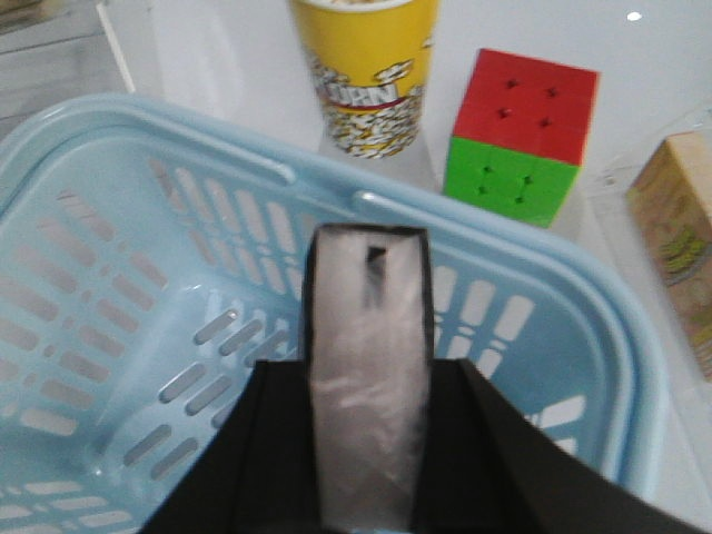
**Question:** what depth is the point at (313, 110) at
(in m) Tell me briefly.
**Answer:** Its depth is about 0.508 m.

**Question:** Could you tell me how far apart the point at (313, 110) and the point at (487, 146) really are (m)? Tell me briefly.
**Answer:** Straight line: 0.194 m.

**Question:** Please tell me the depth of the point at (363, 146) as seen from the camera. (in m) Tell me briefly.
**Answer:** I'd estimate 0.462 m.

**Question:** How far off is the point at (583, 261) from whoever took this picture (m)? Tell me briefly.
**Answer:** The point at (583, 261) sits about 0.231 m away.

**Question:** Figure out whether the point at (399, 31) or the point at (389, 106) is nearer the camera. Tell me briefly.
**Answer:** The point at (399, 31) is closest.

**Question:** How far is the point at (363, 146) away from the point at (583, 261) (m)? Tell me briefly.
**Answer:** Roughly 0.264 m.

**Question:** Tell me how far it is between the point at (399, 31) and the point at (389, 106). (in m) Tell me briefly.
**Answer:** Roughly 0.072 m in a straight line.

